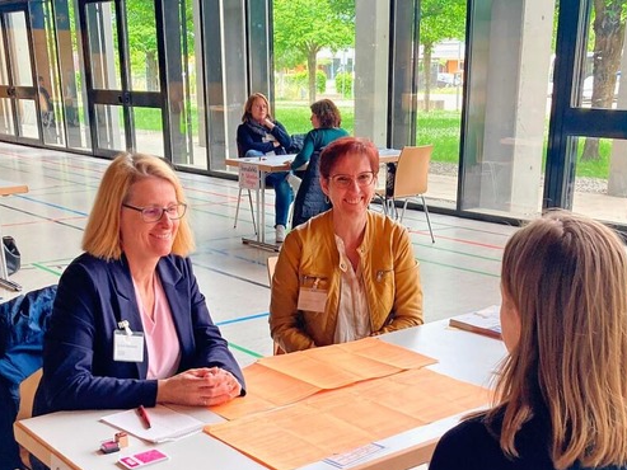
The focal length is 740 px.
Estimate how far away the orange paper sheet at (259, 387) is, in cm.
184.7
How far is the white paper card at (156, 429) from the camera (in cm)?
164.6
